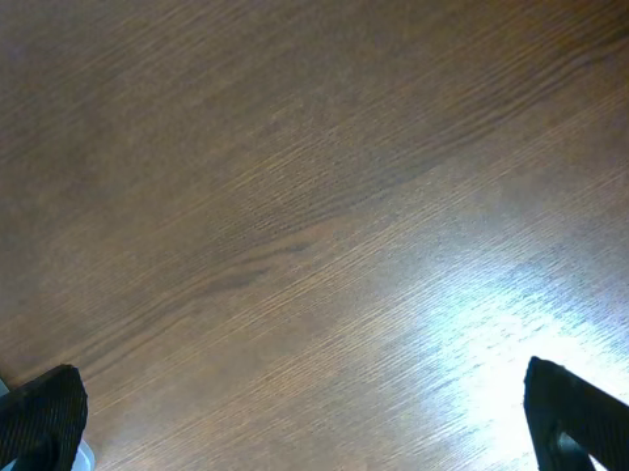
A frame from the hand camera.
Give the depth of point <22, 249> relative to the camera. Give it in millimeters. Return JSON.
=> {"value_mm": 309}
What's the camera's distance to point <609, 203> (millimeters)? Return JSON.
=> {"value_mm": 342}
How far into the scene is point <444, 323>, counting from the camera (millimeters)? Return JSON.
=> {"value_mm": 337}
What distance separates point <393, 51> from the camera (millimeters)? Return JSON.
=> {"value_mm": 322}
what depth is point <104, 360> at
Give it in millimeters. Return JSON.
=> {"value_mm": 318}
